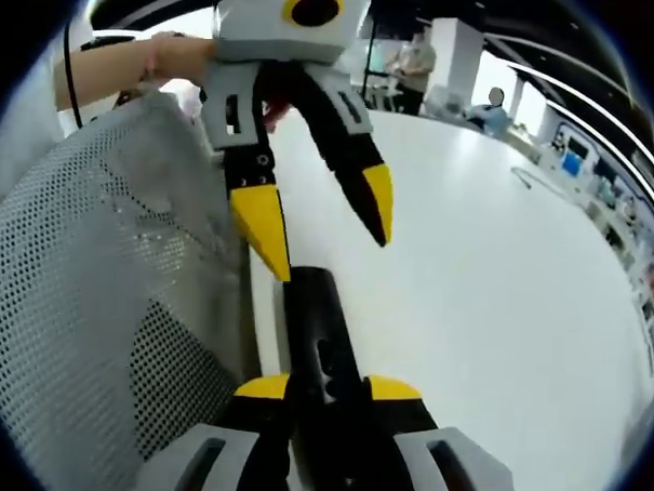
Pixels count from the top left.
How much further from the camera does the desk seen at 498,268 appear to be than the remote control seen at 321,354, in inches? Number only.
3.4
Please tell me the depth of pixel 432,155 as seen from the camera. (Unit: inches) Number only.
15.8
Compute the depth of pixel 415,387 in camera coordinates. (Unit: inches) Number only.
4.5
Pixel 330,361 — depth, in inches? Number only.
4.0
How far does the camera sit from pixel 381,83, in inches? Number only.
68.5
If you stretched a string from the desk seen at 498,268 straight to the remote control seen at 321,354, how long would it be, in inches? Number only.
8.2
